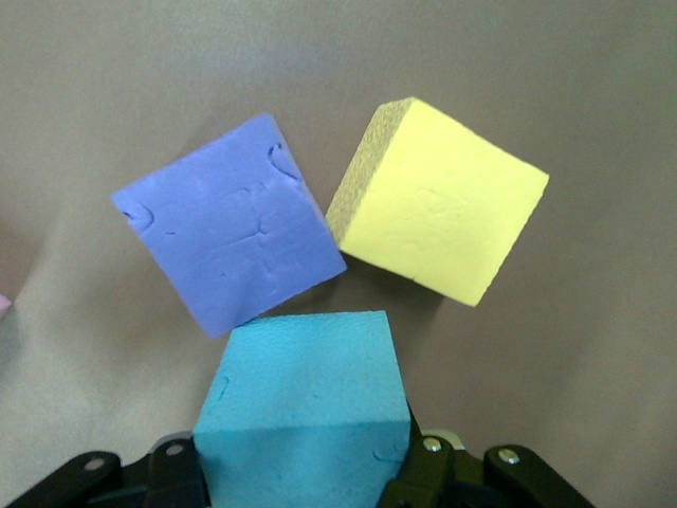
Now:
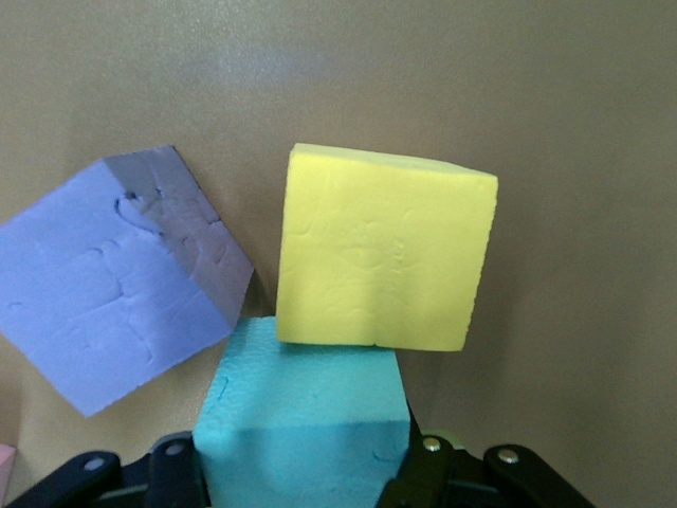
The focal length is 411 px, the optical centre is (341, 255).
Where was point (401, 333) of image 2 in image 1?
[437, 276]
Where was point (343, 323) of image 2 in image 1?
[396, 252]
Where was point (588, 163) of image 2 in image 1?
[590, 205]
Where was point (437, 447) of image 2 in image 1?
on the gripper
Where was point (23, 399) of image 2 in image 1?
[40, 254]
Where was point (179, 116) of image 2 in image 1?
[291, 47]
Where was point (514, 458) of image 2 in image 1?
on the gripper
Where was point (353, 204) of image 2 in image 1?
[442, 156]
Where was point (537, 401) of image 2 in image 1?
[490, 394]
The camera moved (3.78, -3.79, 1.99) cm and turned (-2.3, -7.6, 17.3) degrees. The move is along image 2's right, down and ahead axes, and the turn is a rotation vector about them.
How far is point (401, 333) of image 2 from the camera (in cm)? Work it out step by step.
Same point in image 1: (437, 276)
Lens distortion: small
Corrected for the turn = (437, 276) rotated by (2.3, 7.6, -17.3) degrees = (495, 221)
Disparity in y = 221 - 333 = -112 px
Pixels from centre = 221 - 255 = -34 px
Depth = (focal length * move down - pixels from centre * move ahead) / disparity = (411 * (-3.79) - (-34) * 1.99) / (-112) = (-1557.69 - (-67.66)) / (-112) = -1490.03 / (-112) = 13.3 cm
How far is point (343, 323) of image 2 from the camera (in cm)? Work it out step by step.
Same point in image 1: (396, 252)
Lens distortion: small
Corrected for the turn = (396, 252) rotated by (2.3, 7.6, -17.3) degrees = (446, 210)
Disparity in y = 210 - 323 = -113 px
Pixels from centre = 210 - 255 = -45 px
Depth = (focal length * move down - pixels from centre * move ahead) / disparity = (411 * (-3.79) - (-45) * 1.99) / (-113) = (-1557.69 - (-89.55)) / (-113) = -1468.14 / (-113) = 13.0 cm
